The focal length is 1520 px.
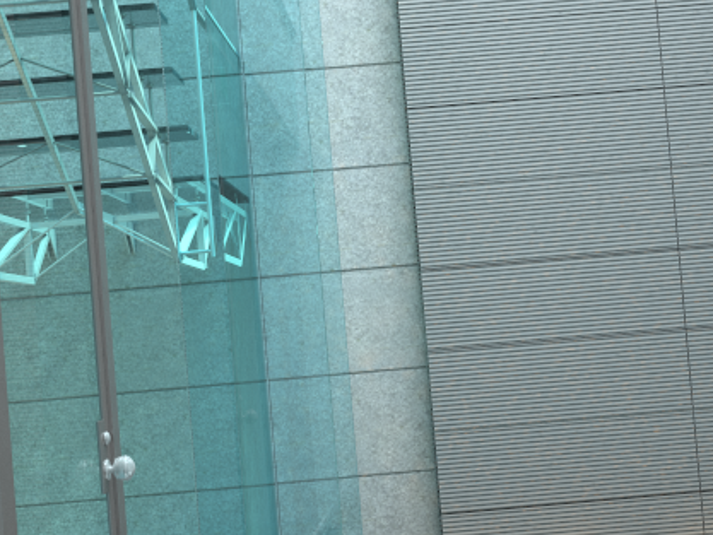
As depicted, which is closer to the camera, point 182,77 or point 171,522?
point 171,522

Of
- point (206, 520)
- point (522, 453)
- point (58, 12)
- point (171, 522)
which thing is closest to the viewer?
point (58, 12)

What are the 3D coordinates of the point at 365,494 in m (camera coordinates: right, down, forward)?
(0.04, 0.89, 5.93)

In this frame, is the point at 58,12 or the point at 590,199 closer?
the point at 58,12

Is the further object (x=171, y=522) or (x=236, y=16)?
(x=236, y=16)

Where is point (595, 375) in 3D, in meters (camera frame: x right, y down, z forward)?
(0.91, 0.41, 5.72)

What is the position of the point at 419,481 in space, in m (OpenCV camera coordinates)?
(0.25, 0.84, 5.92)

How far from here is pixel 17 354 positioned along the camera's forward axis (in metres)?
2.48

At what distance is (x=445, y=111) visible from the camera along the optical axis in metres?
5.81

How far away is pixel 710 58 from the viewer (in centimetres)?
576

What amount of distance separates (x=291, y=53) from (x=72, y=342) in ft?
4.90

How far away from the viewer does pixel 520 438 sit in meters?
5.73

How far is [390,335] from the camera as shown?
596 centimetres

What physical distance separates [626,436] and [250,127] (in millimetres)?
2303

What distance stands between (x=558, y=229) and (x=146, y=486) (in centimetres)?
273

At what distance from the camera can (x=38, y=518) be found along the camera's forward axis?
2514 mm

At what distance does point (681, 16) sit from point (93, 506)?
3.66m

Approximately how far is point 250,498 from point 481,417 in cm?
185

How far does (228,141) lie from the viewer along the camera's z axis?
162 inches

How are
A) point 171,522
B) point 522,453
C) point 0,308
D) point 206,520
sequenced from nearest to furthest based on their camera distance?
1. point 0,308
2. point 171,522
3. point 206,520
4. point 522,453

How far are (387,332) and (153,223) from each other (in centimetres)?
229

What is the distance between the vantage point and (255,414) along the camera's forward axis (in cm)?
407

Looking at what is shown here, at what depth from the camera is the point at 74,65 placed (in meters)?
3.07
